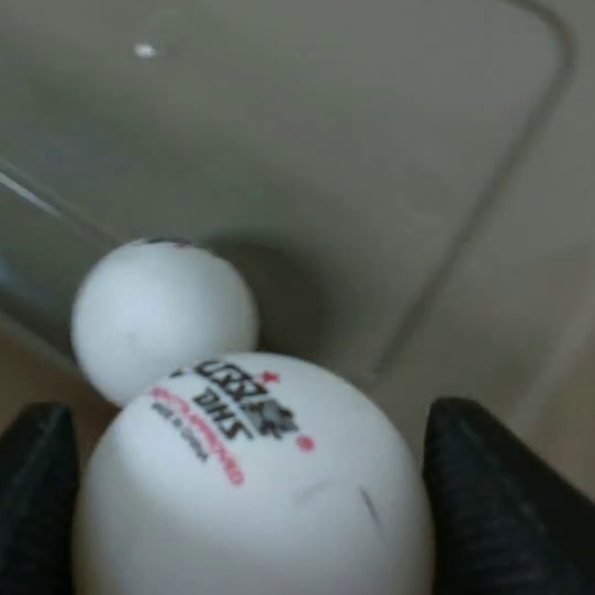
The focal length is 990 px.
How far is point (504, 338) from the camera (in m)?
0.225
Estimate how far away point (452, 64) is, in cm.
22.9
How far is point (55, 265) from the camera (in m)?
0.246
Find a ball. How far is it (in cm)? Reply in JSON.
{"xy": [250, 494], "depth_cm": 9.1}
